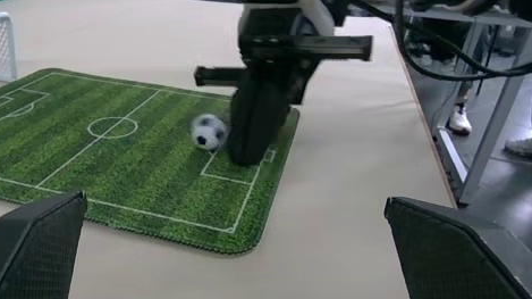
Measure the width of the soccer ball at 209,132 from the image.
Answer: 23 millimeters
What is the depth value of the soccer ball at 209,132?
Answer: 274 millimeters
